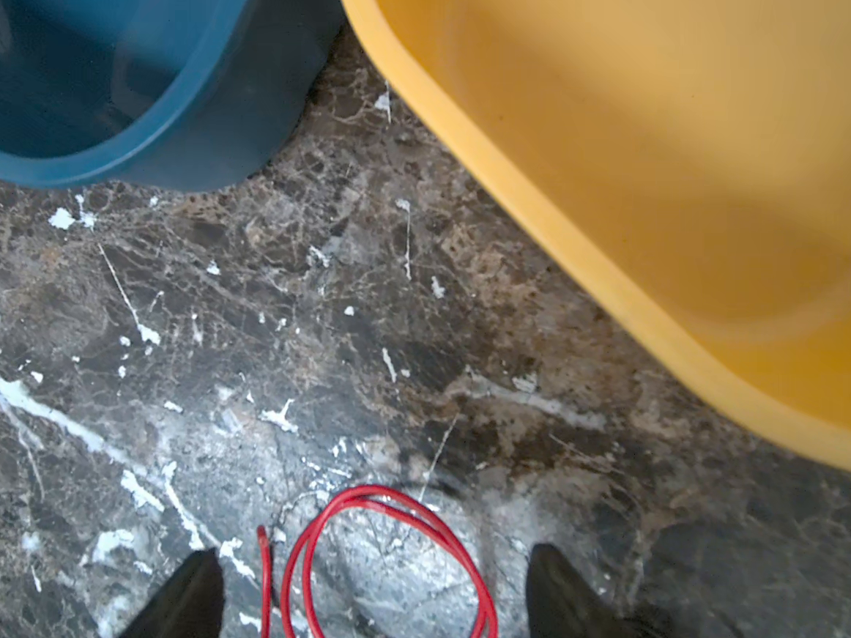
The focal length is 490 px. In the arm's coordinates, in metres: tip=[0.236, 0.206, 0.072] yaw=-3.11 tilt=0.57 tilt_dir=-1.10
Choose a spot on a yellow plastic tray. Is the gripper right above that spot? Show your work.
Yellow plastic tray: at (742, 67)
Where the gripper would land: (419, 474)
Gap right in the image ≈ 0.088 m
Gap up in the image ≈ 0.108 m
Image right, in the arm's axes = (cos(yaw), sin(yaw)) = (cos(-3.11), sin(-3.11)) = (-1.000, -0.032)
Image up, in the arm's axes = (-sin(yaw), cos(yaw)) = (0.032, -1.000)
Move = gap right × image right + gap up × image up = 0.088 × (-1.000, -0.032) + 0.108 × (0.032, -1.000) = (-0.085, -0.111) m
Target = tip + move = (0.236, 0.206) + (-0.085, -0.111) = (0.151, 0.095) m
Length of the move = √((-0.085)² + (-0.111)²) = 0.140 m
Lined up (within 0.02 m)? 0.140 ≥ 0.02, so no
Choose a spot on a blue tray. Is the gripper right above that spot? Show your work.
Blue tray: at (93, 15)
Where the gripper would land: (419, 474)
Gap right in the image ≈ -0.118 m
Gap up in the image ≈ 0.149 m
Image right, in the arm's axes = (cos(yaw), sin(yaw)) = (cos(-3.11), sin(-3.11)) = (-1.000, -0.032)
Image up, in the arm's axes = (-sin(yaw), cos(yaw)) = (0.032, -1.000)
Move = gap right × image right + gap up × image up = -0.118 × (-1.000, -0.032) + 0.149 × (0.032, -1.000) = (0.123, -0.145) m
Target = tip + move = (0.236, 0.206) + (0.123, -0.145) = (0.359, 0.061) m
Length of the move = √(0.123² + (-0.145)²) = 0.190 m
Lined up (within 0.02 m)? 0.190 ≥ 0.02, so no
